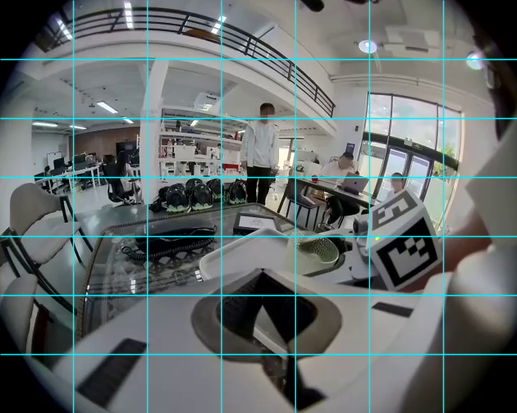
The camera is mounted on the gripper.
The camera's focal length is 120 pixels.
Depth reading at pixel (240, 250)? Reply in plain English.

0.9 feet, roughly.

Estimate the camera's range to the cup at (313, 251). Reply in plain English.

0.6 feet from the camera.

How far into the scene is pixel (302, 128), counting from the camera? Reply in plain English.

Roughly 14.9 feet from the viewpoint.

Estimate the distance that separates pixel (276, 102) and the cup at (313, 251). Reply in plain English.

Close to 12.9 feet.

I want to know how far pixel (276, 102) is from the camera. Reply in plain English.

Looks like 9.2 feet.

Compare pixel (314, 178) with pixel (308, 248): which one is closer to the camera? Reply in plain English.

Pixel (308, 248), it seems.

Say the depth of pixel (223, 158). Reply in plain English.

It's about 7.4 feet away.

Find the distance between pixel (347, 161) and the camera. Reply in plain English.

4.8 feet.

